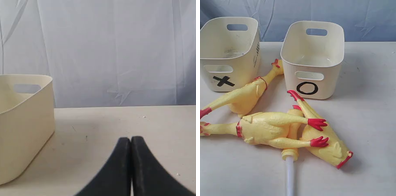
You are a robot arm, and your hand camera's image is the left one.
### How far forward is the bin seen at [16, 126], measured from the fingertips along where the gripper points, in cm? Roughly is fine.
about 23cm

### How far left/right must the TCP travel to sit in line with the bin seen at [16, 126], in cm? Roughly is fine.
left 19cm

